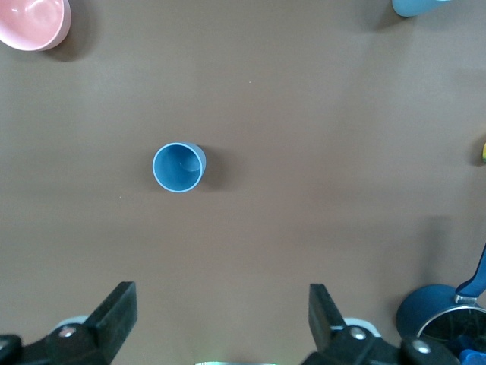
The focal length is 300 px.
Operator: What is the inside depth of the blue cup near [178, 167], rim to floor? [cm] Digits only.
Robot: 10
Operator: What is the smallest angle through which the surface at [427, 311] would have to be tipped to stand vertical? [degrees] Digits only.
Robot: 5
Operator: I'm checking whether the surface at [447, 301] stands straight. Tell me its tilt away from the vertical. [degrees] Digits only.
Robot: 1
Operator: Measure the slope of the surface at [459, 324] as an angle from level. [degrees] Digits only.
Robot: 9
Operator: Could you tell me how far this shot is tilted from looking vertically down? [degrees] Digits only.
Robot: 12
